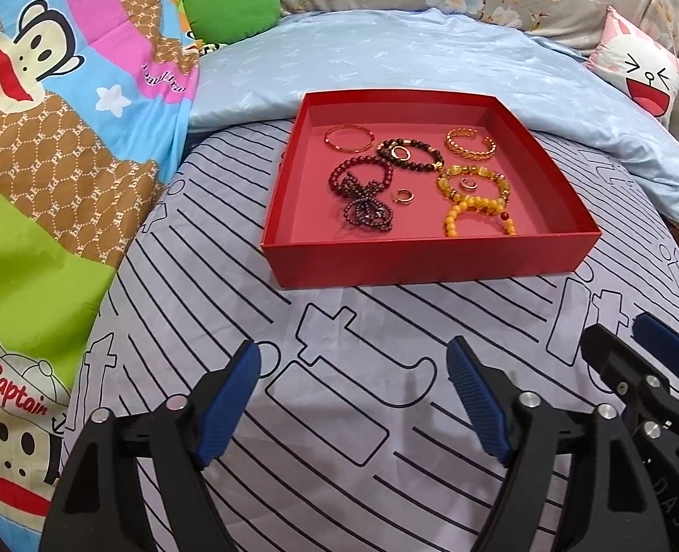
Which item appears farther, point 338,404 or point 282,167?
point 282,167

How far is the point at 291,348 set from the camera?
0.187 metres

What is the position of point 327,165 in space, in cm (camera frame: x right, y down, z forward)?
(-1.3, -11.2, 28.9)

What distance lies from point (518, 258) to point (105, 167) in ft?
1.501

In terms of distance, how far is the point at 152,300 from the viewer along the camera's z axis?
0.214 m

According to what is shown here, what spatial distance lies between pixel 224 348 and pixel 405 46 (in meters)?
0.618

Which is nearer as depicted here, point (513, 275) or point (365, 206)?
point (513, 275)

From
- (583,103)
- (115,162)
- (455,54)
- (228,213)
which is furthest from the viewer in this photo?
(455,54)

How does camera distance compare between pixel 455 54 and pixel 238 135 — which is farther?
pixel 455 54

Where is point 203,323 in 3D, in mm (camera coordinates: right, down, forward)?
(-100, 36, 201)

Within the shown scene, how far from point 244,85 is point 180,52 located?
0.261 metres

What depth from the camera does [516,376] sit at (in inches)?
6.24

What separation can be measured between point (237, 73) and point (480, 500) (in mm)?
620

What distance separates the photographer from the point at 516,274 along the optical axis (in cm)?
19.3

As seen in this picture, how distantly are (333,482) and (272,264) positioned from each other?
0.138 m

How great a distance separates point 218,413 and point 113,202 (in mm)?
333

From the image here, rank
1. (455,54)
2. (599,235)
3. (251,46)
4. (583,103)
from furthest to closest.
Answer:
(251,46) → (455,54) → (583,103) → (599,235)

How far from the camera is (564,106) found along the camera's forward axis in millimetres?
319

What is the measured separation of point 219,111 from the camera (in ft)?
1.104

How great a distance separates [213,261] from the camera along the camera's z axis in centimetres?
23.2

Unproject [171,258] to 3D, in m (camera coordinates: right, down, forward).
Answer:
(-0.152, -0.014, 0.237)

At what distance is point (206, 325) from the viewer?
7.85 inches

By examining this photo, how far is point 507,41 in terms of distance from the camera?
0.570 metres
